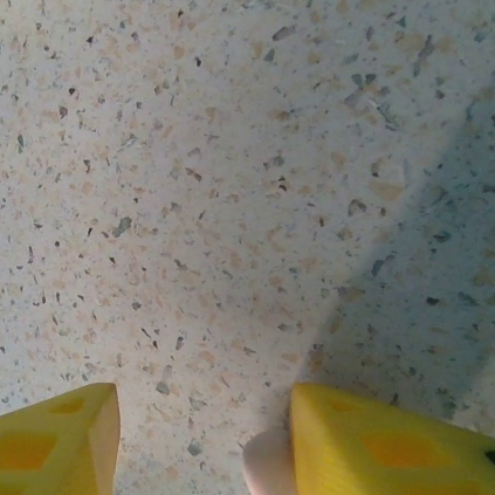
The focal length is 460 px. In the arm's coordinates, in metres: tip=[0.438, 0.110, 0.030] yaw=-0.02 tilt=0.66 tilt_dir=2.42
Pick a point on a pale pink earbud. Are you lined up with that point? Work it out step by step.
Pale pink earbud: at (269, 480)
Spot straight below the gripper: (242, 378)
Offset right in the picture ≈ 0.009 m
Offset up in the picture ≈ -0.020 m
Picture right, in the arm's axes = (cos(yaw), sin(yaw)) = (cos(-0.02), sin(-0.02)) = (1.000, -0.020)
Picture up, in the arm's axes = (-sin(yaw), cos(yaw)) = (0.020, 1.000)
Move = offset right × picture right + offset up × picture up = 0.009 × (1.000, -0.020) + (-0.020) × (0.020, 1.000) = (0.009, -0.020) m
Goal = tip + move = (0.438, 0.110) + (0.009, -0.020) = (0.447, 0.090) m
Distance to move = √(0.009² + (-0.020)²) = 0.022 m
Lined up (within 0.02 m)? 0.022 ≥ 0.02, so no
